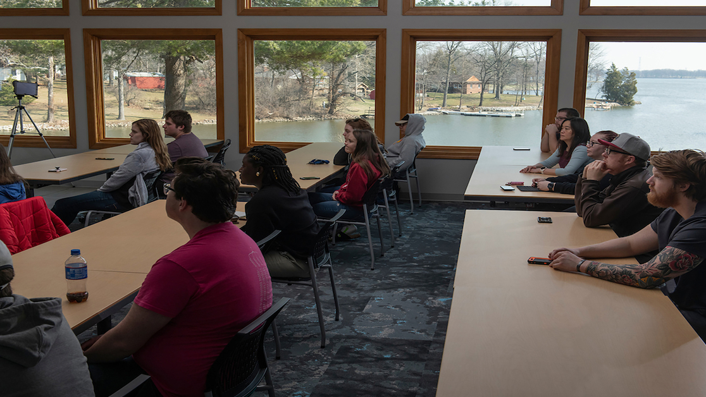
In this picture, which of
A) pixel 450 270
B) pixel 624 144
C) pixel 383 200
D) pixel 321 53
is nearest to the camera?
pixel 624 144

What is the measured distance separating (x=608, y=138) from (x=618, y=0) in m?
4.08

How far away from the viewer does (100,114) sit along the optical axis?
26.8 ft

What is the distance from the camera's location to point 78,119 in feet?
26.5

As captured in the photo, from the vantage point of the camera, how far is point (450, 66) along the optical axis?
7.57 m

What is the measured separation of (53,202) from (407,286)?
494cm

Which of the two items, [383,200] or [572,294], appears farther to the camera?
[383,200]

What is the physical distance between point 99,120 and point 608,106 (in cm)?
701

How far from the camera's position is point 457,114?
7.67 m

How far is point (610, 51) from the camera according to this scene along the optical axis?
23.5ft

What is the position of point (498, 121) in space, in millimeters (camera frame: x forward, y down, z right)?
(7589, -1035, 1964)

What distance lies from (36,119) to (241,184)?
5.61 m

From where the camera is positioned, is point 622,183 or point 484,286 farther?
point 622,183

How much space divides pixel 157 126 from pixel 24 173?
1229mm

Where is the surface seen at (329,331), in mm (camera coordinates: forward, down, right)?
(3354, 790, -137)

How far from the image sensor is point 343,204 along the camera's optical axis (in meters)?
4.68

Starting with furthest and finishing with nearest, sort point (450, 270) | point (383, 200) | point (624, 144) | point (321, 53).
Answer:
point (321, 53) > point (383, 200) > point (450, 270) > point (624, 144)

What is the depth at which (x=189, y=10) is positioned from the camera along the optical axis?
7601 mm

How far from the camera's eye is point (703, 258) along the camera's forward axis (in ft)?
6.68

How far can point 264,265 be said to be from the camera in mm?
1929

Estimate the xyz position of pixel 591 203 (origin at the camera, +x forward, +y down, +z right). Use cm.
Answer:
(308, 3, 131)

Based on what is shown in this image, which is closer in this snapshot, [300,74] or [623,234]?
[623,234]

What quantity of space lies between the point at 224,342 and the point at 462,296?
833mm
